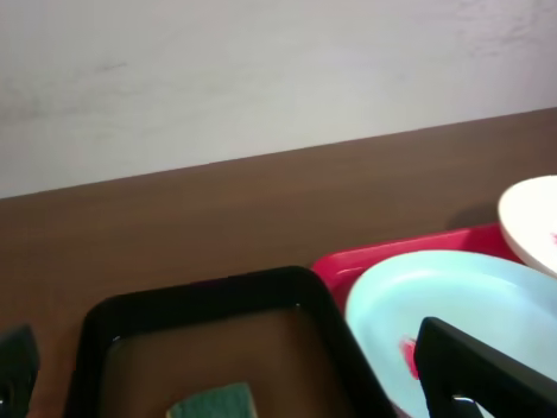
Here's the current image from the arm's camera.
### left shift needed to align gripper with the white plate @ (527, 315)?
a: Yes b: No
b

### is the red tray @ (340, 267) left of the jaws
a: Yes b: No
b

### How far ahead along the tool axis is the red tray @ (340, 267) from the TCP?
a: 0.16 metres b: 0.23 metres
b

### remaining TCP advance to the white plate @ (527, 315)?
a: 0.16 metres b: 0.28 metres c: 0.06 metres d: 0.09 metres
a

